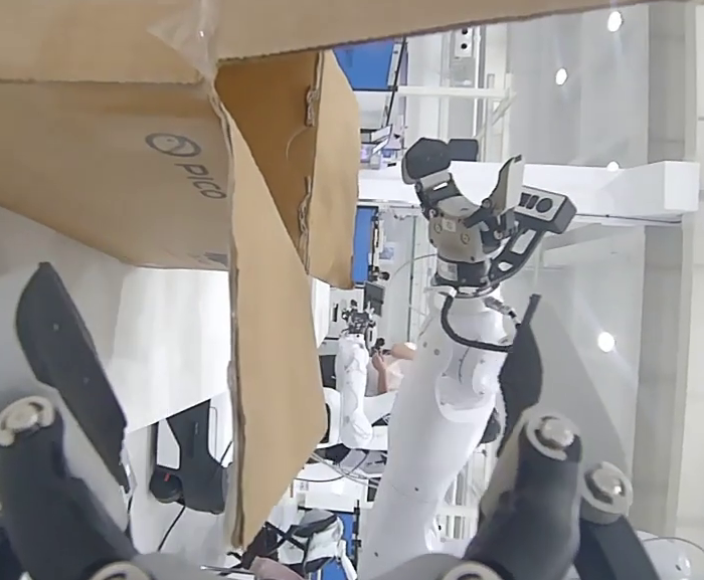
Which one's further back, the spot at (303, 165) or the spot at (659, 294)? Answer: the spot at (659, 294)
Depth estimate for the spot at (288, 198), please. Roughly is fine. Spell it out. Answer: forty-two centimetres
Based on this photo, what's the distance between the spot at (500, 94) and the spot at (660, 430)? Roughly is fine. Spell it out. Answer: five hundred thirty-one centimetres
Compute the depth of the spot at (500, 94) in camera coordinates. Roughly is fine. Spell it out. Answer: seven hundred fifty-one centimetres
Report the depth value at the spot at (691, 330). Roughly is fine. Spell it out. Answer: six hundred thirty-two centimetres
